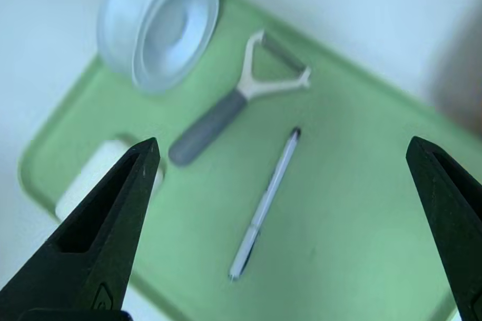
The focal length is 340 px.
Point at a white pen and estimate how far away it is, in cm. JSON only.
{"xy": [241, 259], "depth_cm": 28.8}
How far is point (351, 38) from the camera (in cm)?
31.0
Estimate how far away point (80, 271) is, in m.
0.072
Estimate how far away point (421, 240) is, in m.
0.276
